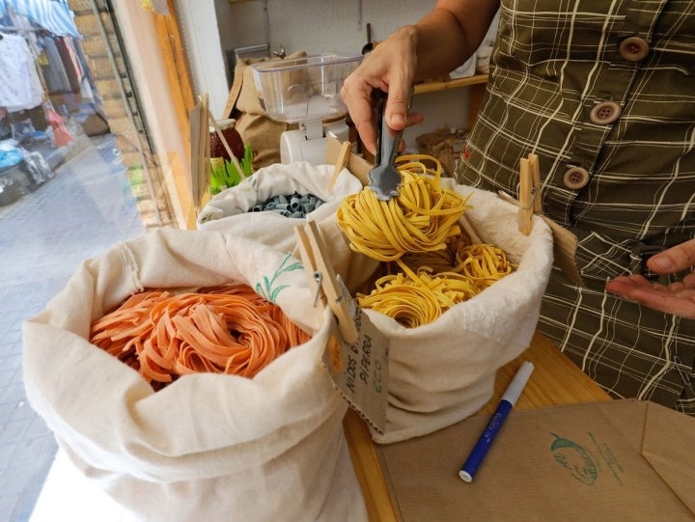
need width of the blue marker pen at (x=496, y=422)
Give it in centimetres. Around 1.1 cm, I'd say.
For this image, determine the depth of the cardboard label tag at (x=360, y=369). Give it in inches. I'd say 13.2 in.
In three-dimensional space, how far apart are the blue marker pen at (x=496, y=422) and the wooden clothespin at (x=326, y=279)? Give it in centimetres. ~24.2 cm
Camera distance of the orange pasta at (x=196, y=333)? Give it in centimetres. Approximately 38.8 cm.
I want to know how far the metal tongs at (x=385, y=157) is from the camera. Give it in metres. About 0.560 m from the camera.
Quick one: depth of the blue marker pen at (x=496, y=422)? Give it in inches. It's about 17.6 in away.
